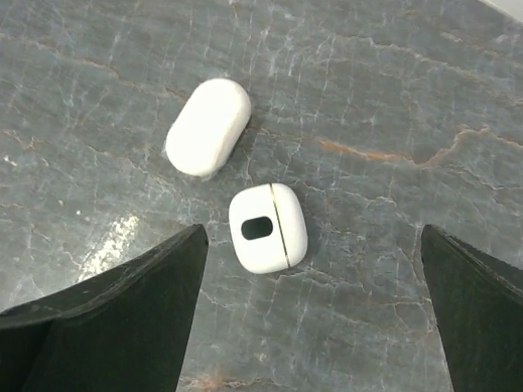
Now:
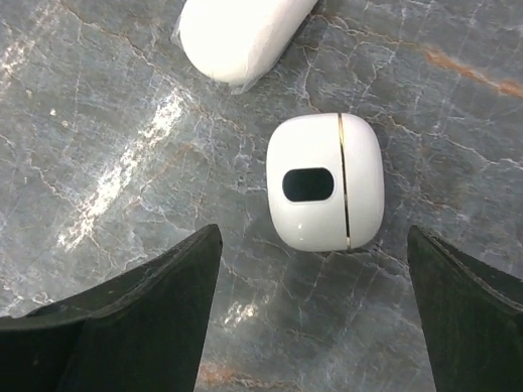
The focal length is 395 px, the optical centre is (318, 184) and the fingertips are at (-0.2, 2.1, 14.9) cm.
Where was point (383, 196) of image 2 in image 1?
[305, 229]
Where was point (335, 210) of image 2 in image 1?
[276, 242]
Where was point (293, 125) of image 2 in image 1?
[242, 193]
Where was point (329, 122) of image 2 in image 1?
[264, 188]
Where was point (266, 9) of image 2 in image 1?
[218, 130]
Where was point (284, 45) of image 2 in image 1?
[231, 149]
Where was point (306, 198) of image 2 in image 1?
[256, 236]
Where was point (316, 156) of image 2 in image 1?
[259, 209]
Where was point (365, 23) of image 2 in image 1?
[279, 130]
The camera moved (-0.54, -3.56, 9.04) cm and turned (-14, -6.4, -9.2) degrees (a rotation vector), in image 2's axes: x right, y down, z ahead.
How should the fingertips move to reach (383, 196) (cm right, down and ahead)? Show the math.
Match in image 1: (305, 229)
Lens distortion: small
Without the rotation = (305, 229) rotated by (14, 6.4, 9.2) degrees = (350, 133)
Parallax in y = 133 − 196 = -63 px
Pixels from centre = 133 − 184 = -51 px
Depth = (focal length × move down − pixels from centre × move ahead) / parallax = (395 × (-3.56) − (-51) × 9.04) / (-63) = (-1406.2 − (-461.04)) / (-63) = -945.16 / (-63) = 15.0 cm
Right of the camera = (x − centre x) × depth / focal length = (383 − 318) × 15.0 / 395 = 2.5 cm
Down from the camera = (y − centre y) × depth / focal length = (196 − 184) × 15.0 / 395 = 0.5 cm
From the fingertips = (right, down, depth) − fingertips = (2.5, 0.5, 15.0) − (-0.2, 2.1, 14.9) = (2.7, -1.6, 0.1) cm
Between the fingers? maybe
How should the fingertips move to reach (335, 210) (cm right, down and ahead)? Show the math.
Match in image 1: (276, 242)
Lens distortion: small
Without the rotation = (276, 242) rotated by (14, 6.4, 9.2) degrees = (319, 141)
Parallax in y = 141 − 210 = -69 px
Pixels from centre = 141 − 184 = -43 px
Depth = (focal length × move down − pixels from centre × move ahead) / parallax = (395 × (-3.56) − (-43) × 9.04) / (-69) = (-1406.2 − (-388.72)) / (-69) = -1017.48 / (-69) = 14.7 cm
Right of the camera = (x − centre x) × depth / focal length = (335 − 318) × 14.7 / 395 = 0.6 cm
Down from the camera = (y − centre y) × depth / focal length = (210 − 184) × 14.7 / 395 = 1.0 cm
From the fingertips = (right, down, depth) − fingertips = (0.6, 1.0, 14.7) − (-0.2, 2.1, 14.9) = (0.8, -1.1, -0.2) cm
Between the fingers? maybe
